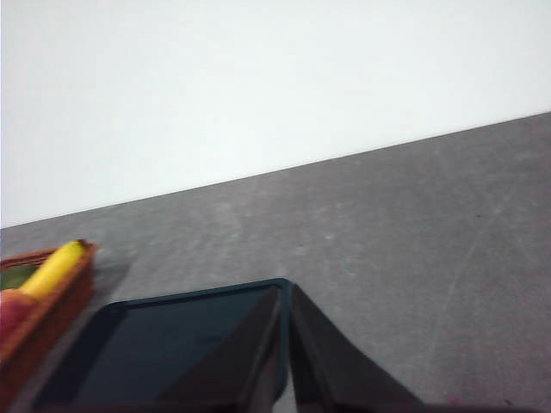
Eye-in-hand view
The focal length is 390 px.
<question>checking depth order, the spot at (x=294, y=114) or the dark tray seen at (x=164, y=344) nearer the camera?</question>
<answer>the dark tray seen at (x=164, y=344)</answer>
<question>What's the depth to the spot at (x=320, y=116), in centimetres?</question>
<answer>71 cm</answer>
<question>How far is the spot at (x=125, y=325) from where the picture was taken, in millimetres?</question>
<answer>473 mm</answer>
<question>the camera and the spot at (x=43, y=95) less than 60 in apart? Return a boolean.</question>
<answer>true</answer>
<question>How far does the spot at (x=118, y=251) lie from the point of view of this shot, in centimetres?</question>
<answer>66 cm</answer>
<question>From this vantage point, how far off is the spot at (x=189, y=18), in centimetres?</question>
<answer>65 cm</answer>
